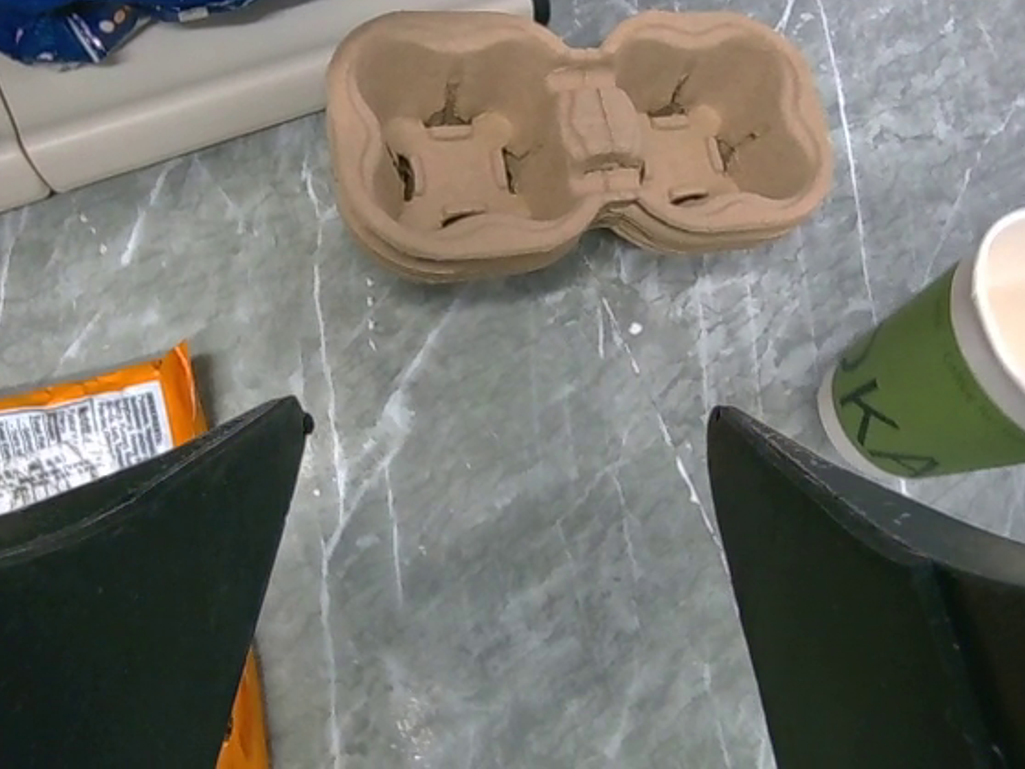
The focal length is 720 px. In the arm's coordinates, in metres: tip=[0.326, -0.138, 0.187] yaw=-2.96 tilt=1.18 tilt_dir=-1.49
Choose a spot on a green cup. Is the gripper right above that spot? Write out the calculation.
Green cup: at (992, 373)
Where the gripper would land: (421, 483)
Gap right in the picture ≈ 0.167 m
Gap up in the picture ≈ 0.029 m
Picture right, in the arm's axes = (cos(yaw), sin(yaw)) = (cos(-2.96), sin(-2.96)) = (-0.984, -0.181)
Picture up, in the arm's axes = (-sin(yaw), cos(yaw)) = (0.181, -0.984)
Move = gap right · picture right + gap up · picture up = 0.167 · (-0.984, -0.181) + 0.029 · (0.181, -0.984) = (-0.159, -0.059) m
New position = tip + move = (0.326, -0.138) + (-0.159, -0.059) = (0.167, -0.197) m
Length of the move = √((-0.159)² + (-0.059)²) = 0.170 m
Lined up (within 0.02 m)? 0.170 ≥ 0.02, so no
